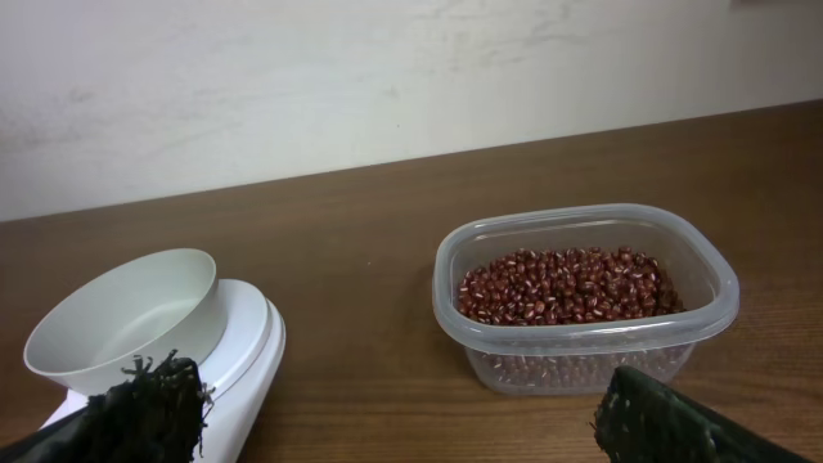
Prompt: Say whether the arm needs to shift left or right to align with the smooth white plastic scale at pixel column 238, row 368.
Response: It's left for the smooth white plastic scale at pixel column 238, row 368.

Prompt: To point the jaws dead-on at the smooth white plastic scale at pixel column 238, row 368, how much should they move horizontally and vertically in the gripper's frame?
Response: The alignment correction needed for the smooth white plastic scale at pixel column 238, row 368 in the end effector's frame is 11.4 centimetres to the left and 12.7 centimetres down.

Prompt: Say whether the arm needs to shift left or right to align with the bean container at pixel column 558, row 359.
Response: It's right for the bean container at pixel column 558, row 359.

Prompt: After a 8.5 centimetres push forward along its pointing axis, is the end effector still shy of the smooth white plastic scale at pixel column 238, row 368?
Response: Yes

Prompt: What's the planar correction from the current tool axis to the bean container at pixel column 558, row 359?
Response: The in-plane displacement from the gripper axis to the bean container at pixel column 558, row 359 amounts to 7.9 centimetres to the right and 8.2 centimetres down.

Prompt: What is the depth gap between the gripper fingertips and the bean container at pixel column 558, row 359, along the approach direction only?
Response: 10.1 centimetres from the fingertips.

